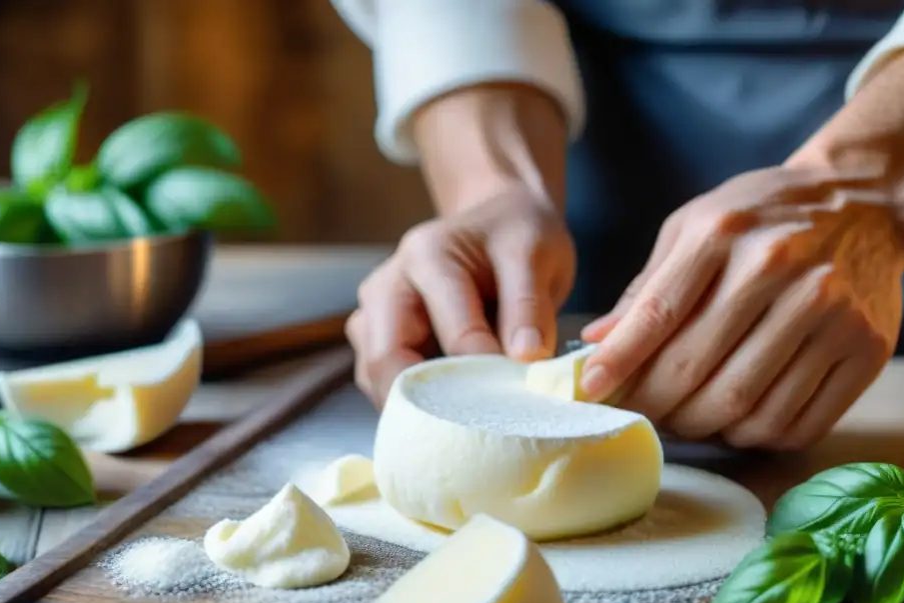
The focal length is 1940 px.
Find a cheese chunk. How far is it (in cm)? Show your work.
Position in the image: (510, 452)
Edge pixels: (378, 427), (658, 480)
Apparent span = √((658 − 378)² + (480 − 427)²) = 285 px
Real span ≈ 10.6 cm
Distance from the camera = focal length × real span / apparent span = 1940 × 10.6 / 285 = 72.2 cm
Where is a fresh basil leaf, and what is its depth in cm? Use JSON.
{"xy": [843, 499], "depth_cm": 68.8}
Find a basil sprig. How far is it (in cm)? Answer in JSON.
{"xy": [122, 181], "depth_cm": 95.8}
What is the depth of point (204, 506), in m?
0.767
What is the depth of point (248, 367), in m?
0.996
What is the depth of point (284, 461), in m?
0.824
